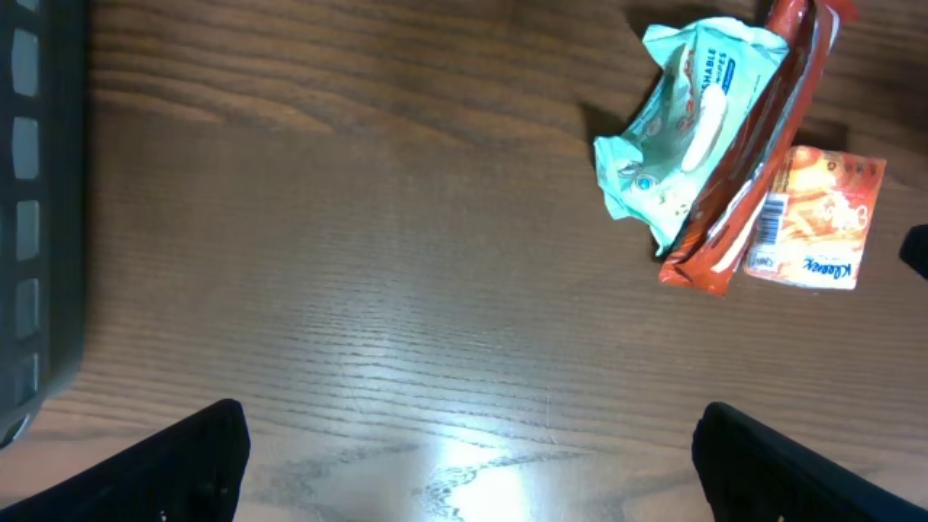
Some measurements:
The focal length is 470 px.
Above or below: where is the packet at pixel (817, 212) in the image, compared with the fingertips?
In the image, the packet at pixel (817, 212) is above the fingertips.
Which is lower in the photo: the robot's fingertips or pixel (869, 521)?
Pixel (869, 521) is lower in the photo.
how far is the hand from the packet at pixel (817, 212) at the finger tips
Measured from the fingertips, the packet at pixel (817, 212) is 251 millimetres away.
